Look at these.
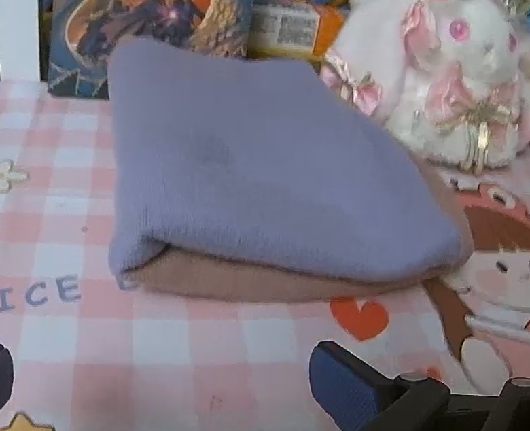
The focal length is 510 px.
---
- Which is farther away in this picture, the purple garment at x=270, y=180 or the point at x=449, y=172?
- The point at x=449, y=172, it's more distant.
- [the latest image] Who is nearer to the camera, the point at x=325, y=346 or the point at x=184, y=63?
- That would be the point at x=325, y=346.
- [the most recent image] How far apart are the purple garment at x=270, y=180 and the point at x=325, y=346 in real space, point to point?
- Best guess: 5.7 inches.
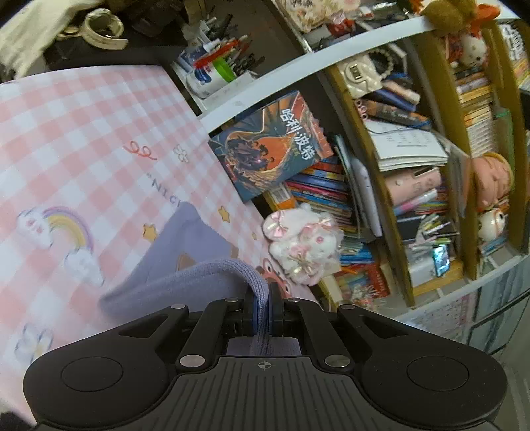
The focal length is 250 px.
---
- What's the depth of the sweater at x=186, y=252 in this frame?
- Somewhere near 12.5 inches.
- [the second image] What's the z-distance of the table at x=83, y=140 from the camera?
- Close to 8.5 inches.
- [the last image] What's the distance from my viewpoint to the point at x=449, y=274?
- That's 30.1 inches.
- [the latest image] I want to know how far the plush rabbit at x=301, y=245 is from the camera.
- 22.6 inches.
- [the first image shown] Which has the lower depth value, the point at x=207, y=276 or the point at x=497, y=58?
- The closer one is the point at x=207, y=276.
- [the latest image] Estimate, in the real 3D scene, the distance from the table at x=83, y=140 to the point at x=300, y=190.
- About 21.9 inches apart.
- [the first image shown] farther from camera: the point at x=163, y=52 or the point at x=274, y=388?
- The point at x=163, y=52 is the more distant one.
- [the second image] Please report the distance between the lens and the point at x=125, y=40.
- 9.8 inches, roughly.
